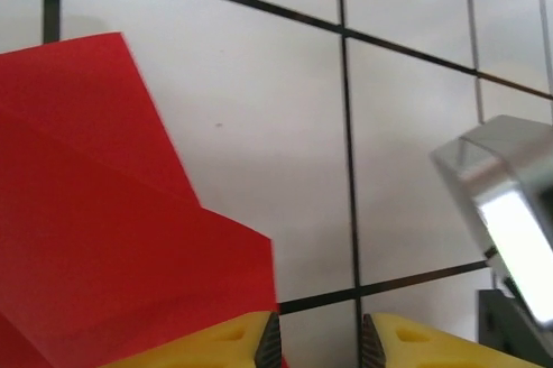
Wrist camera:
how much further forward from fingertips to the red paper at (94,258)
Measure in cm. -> 1.7 centimetres
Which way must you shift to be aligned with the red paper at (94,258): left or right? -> Left
